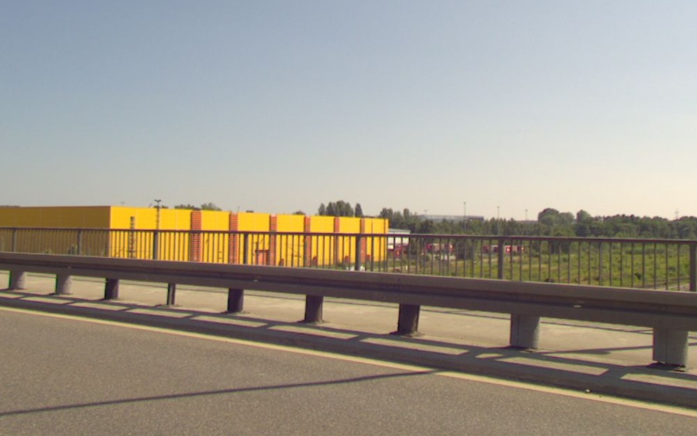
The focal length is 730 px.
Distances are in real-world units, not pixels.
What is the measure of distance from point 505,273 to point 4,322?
7.02 m

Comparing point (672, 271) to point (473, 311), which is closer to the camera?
point (473, 311)

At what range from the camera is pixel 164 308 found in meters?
10.7

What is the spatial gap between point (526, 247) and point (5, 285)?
10.4m

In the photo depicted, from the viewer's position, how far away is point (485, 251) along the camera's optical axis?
411 inches

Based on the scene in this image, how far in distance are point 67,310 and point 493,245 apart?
6.31 metres

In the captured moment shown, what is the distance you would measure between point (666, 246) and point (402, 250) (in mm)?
3785

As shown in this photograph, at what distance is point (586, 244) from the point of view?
30.9 feet

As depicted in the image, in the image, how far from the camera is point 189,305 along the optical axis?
1127 centimetres

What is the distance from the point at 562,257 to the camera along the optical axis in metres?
9.59

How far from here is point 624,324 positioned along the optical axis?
6.18 m

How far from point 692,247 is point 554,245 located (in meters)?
1.69

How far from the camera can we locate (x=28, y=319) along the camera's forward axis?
1039 centimetres

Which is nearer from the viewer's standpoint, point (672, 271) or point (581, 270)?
point (672, 271)

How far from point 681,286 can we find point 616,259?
2.85 ft

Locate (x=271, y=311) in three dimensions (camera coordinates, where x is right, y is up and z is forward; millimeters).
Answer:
(-1086, -1291, 10417)

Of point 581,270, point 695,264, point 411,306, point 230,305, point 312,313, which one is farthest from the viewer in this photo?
point 230,305

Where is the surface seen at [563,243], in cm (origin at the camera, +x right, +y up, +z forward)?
(280, -32, 959)

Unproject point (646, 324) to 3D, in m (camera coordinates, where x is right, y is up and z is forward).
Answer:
(2.46, -0.85, 6.11)

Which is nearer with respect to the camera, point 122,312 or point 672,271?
point 672,271

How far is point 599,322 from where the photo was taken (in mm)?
6272

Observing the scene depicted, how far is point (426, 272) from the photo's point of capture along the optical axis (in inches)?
432

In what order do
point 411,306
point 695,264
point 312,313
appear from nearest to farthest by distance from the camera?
point 411,306
point 695,264
point 312,313
